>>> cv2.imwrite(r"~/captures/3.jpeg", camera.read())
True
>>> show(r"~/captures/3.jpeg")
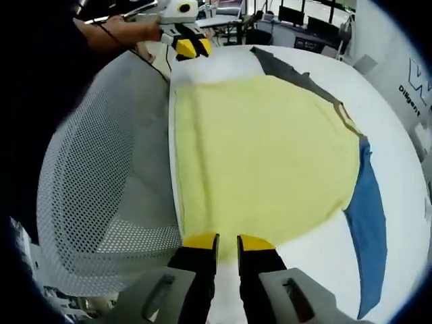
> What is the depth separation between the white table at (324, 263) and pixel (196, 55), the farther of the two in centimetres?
4.4
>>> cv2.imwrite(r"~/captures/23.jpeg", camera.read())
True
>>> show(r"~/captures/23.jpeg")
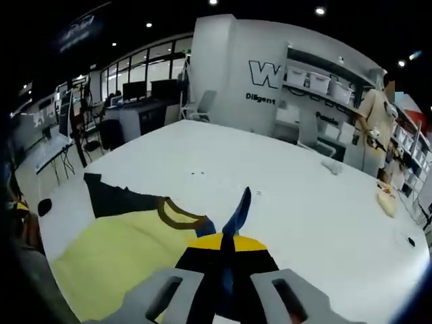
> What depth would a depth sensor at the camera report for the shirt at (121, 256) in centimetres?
19.7
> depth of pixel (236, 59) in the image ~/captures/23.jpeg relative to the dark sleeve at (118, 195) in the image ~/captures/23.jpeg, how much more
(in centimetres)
164.8
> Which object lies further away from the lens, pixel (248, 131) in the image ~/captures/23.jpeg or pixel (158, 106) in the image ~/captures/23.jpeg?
pixel (248, 131) in the image ~/captures/23.jpeg
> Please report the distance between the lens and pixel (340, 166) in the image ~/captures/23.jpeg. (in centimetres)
59.0
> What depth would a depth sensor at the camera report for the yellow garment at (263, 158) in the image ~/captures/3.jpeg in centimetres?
20.8
